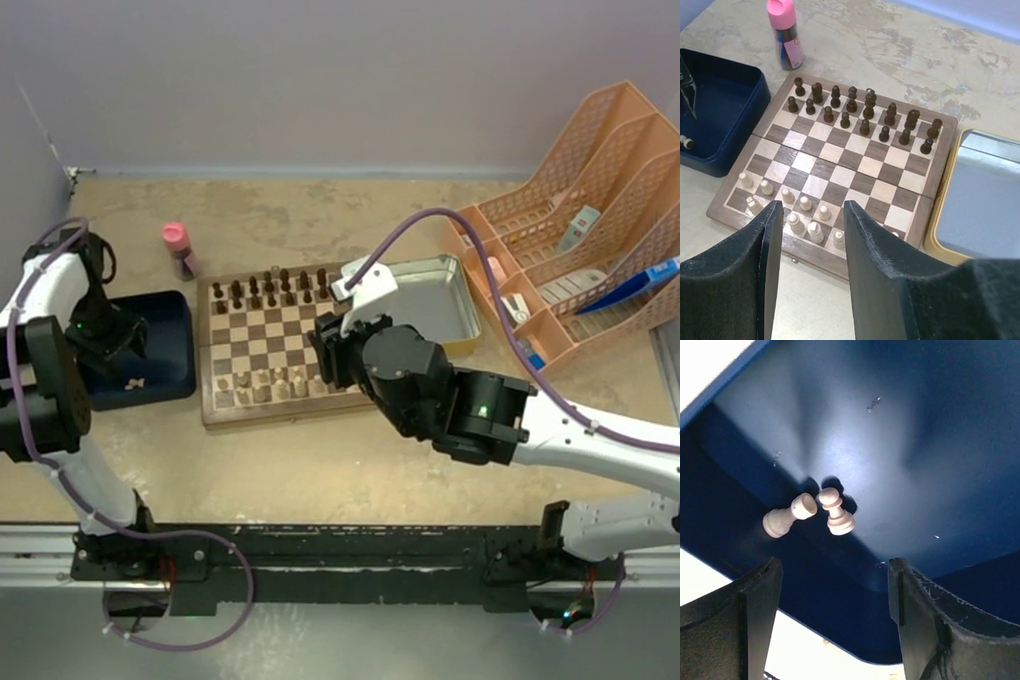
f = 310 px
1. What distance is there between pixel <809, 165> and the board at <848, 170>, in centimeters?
5.7 centimeters.
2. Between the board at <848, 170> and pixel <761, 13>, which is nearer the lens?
The board at <848, 170>.
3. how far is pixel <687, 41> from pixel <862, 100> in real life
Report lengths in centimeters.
39.2 centimeters.
